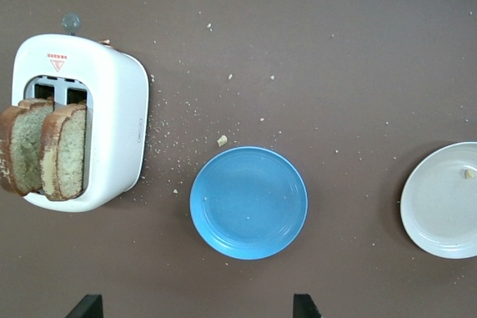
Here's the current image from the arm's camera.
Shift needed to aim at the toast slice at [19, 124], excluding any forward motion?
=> left 20.4 centimeters, up 10.4 centimeters
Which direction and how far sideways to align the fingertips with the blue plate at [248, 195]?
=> right 6.0 centimeters
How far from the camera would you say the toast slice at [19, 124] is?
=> 34.3 centimeters
